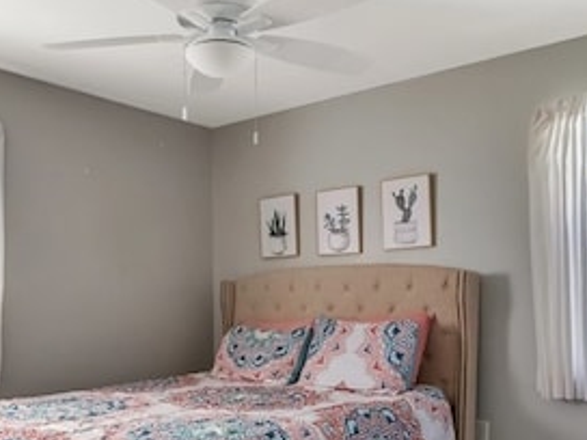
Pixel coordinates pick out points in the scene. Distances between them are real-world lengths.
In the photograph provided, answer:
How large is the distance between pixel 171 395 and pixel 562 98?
2418 millimetres

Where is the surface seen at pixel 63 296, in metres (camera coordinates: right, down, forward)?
(-1.36, 0.45, 3.58)

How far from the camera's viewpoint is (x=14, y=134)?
3.45m

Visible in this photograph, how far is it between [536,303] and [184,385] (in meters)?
1.89

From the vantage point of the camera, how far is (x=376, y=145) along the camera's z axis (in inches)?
156

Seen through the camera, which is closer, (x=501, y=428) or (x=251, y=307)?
(x=501, y=428)

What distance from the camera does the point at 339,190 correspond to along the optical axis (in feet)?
13.2

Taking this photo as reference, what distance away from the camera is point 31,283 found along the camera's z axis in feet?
11.2

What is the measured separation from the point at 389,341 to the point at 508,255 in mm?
771

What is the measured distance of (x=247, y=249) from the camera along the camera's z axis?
447cm

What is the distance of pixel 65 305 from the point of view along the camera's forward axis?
11.7 ft

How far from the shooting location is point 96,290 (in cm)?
377

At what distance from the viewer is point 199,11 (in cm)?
235

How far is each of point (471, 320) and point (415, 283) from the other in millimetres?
381

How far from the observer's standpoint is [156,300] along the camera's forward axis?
417 centimetres

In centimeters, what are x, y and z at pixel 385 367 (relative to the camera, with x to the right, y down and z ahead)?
(46, 77, 321)

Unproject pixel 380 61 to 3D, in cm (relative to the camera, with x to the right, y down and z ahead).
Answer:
(45, -82, 360)

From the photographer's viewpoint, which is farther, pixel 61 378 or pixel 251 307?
pixel 251 307

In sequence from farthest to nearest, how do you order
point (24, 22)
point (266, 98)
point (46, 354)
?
point (266, 98), point (46, 354), point (24, 22)

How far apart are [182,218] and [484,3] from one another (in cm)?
236

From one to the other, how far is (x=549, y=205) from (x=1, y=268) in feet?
9.07

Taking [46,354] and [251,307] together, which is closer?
[46,354]

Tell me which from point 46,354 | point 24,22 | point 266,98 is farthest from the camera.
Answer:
point 266,98
